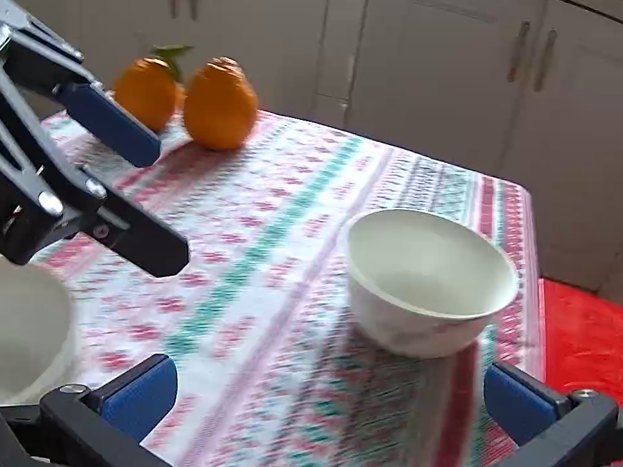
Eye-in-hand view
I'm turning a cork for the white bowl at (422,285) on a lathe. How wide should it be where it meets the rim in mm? 103 mm
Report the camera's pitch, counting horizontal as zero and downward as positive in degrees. 33 degrees
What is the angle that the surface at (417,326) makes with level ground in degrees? 74 degrees
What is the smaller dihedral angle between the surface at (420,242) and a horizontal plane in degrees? 55 degrees
